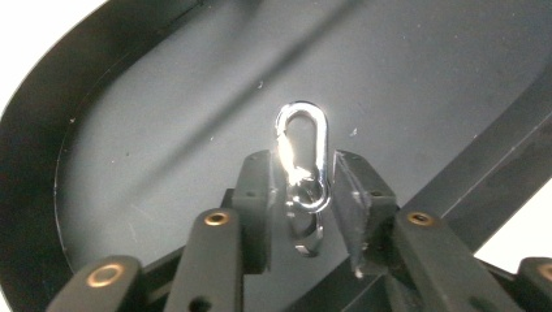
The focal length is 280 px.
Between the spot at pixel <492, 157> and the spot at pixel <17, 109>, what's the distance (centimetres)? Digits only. 19.7
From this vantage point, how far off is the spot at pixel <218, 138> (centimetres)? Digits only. 12.7
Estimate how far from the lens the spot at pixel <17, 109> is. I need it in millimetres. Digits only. 97
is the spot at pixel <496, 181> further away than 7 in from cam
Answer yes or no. No
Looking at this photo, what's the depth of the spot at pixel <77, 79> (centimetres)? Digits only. 11.6
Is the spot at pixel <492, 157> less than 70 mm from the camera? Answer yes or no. No
